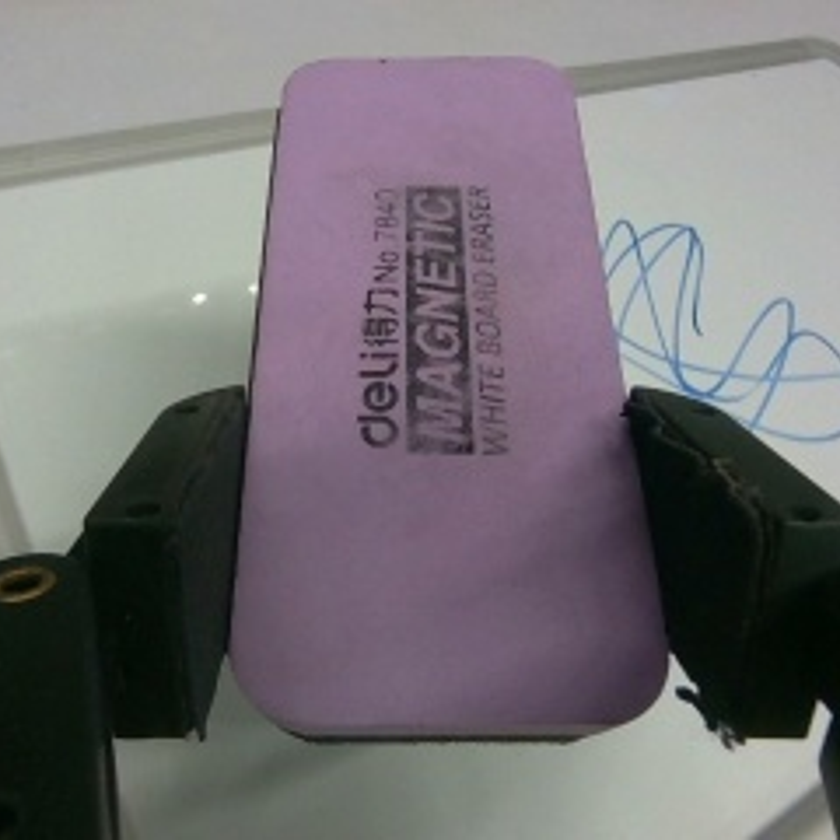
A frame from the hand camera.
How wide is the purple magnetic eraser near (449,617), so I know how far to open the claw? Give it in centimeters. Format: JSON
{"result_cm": 4.4}
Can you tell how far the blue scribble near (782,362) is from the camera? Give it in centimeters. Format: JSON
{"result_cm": 23.5}
